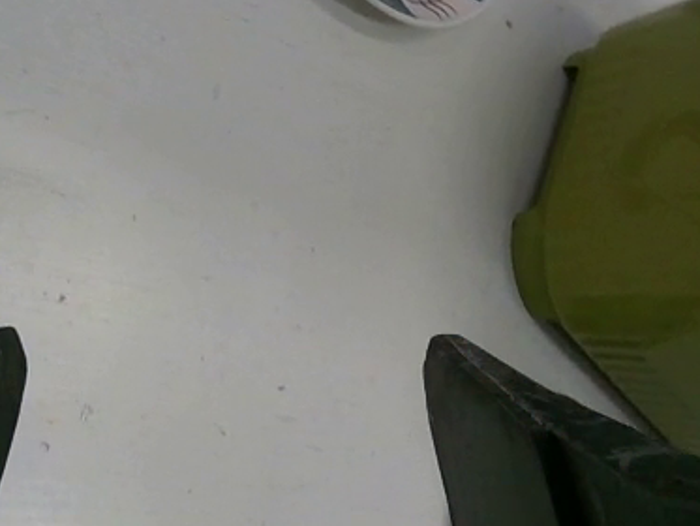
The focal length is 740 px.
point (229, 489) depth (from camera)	12.4 in
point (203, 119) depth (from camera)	12.5 in
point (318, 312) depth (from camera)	14.2 in
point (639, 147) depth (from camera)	17.3 in
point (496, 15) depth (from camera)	19.2 in
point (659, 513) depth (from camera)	2.7 in
